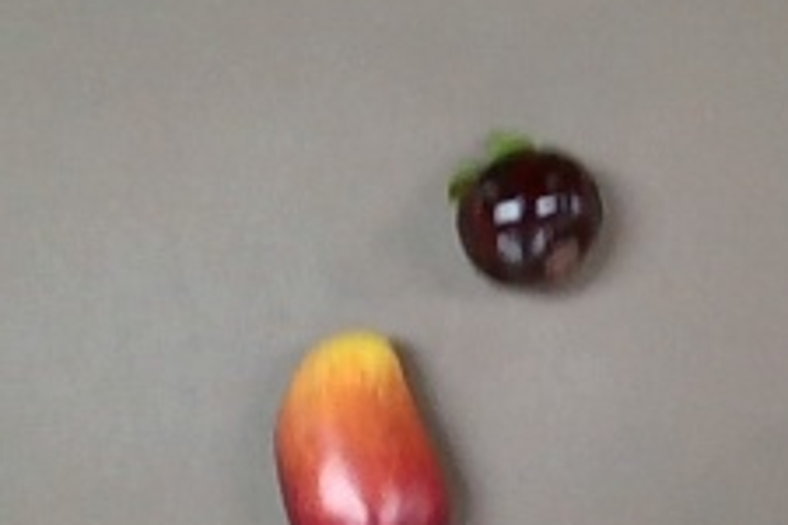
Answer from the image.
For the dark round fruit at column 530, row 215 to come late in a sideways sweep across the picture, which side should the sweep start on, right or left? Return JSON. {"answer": "left"}
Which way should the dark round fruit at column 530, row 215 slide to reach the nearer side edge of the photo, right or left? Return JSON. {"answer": "right"}
